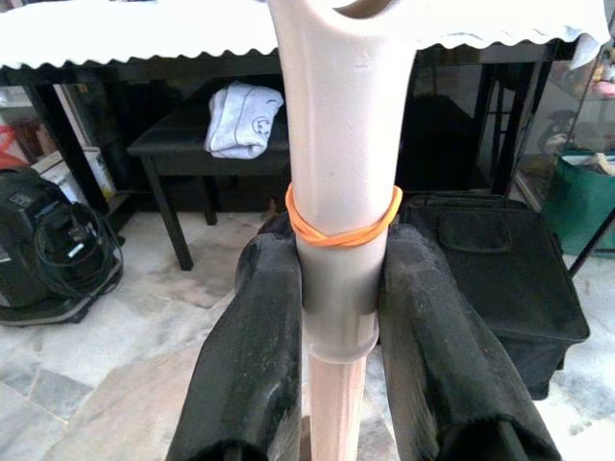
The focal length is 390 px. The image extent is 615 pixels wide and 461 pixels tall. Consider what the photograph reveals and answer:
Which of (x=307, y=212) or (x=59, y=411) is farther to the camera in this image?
(x=59, y=411)

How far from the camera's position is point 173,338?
106.9 centimetres

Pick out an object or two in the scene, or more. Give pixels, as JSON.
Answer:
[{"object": "orange rubber band", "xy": [336, 240]}]

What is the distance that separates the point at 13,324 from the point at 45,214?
34.4cm

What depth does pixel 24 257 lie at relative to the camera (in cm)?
100.4

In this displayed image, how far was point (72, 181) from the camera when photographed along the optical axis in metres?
1.333

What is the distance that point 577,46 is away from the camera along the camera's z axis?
0.823m

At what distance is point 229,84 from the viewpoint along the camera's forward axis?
39.76 inches

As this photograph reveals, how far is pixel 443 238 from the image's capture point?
38.57 inches

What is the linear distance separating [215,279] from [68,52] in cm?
72.6

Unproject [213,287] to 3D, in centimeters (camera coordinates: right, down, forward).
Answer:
(-29.8, 17.8, 121.5)

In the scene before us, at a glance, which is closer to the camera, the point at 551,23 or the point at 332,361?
the point at 332,361

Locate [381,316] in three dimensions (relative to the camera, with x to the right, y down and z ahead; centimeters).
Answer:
(1.6, 1.9, 8.5)

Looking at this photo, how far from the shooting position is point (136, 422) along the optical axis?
89.5cm

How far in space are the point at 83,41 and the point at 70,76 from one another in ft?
0.342

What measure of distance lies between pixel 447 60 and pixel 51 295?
1.185 meters

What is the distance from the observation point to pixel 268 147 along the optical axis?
957mm
